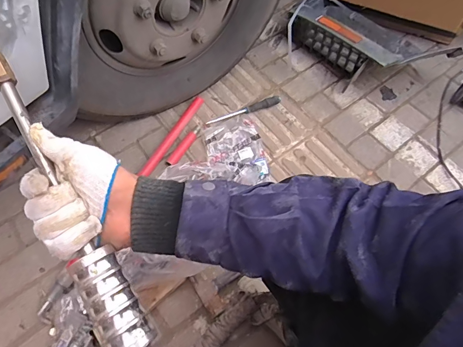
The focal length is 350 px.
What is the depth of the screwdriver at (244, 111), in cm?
111.8
